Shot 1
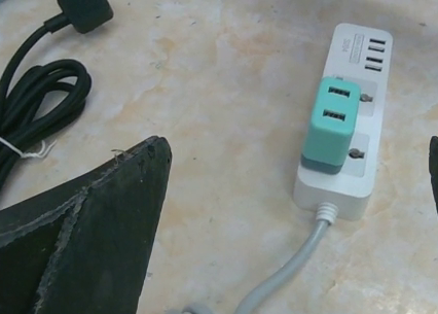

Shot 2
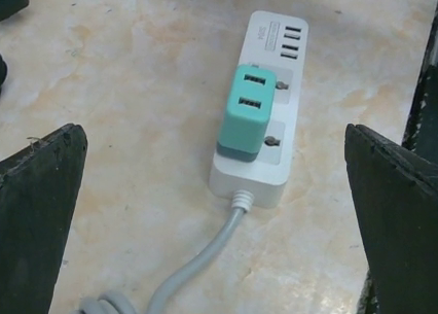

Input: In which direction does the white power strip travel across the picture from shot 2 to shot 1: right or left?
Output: right
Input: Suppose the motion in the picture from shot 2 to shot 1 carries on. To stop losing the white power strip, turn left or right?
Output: right
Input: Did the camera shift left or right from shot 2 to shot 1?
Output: left
